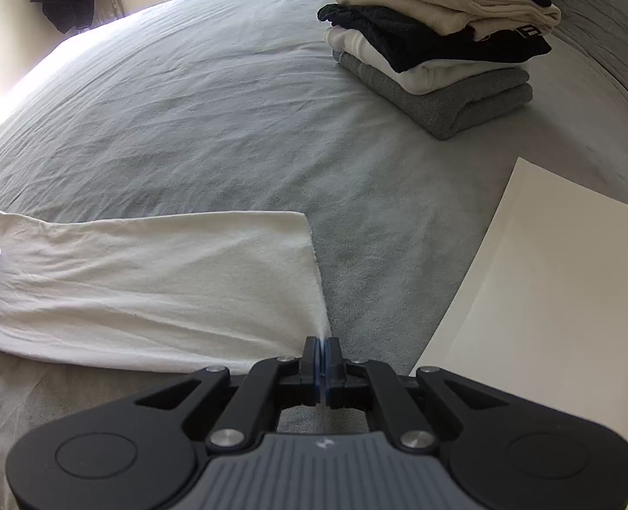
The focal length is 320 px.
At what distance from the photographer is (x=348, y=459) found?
0.051 m

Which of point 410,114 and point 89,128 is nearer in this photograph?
point 410,114

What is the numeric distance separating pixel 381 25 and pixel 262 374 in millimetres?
265

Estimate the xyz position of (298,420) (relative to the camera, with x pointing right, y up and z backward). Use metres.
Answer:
(-0.008, -0.078, -0.139)

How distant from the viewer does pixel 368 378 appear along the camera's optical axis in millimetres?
88

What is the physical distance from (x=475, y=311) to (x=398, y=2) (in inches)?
9.99

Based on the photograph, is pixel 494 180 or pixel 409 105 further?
pixel 409 105

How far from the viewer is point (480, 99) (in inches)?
9.80

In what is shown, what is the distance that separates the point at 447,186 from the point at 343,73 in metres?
0.208

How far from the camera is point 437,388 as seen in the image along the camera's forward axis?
0.072 metres

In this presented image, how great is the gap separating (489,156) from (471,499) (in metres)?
0.262

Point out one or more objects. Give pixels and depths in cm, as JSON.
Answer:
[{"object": "open notebook", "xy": [560, 291], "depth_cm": 15.0}, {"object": "bed", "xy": [189, 108], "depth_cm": 32.6}]

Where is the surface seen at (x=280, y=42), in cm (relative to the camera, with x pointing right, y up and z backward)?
(-5.3, 32.2, -41.3)

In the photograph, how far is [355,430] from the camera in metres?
0.135

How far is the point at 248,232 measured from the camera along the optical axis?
0.199 metres

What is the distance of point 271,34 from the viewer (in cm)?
44.3

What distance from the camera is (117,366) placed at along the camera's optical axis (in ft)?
0.517

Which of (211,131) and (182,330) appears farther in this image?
(211,131)
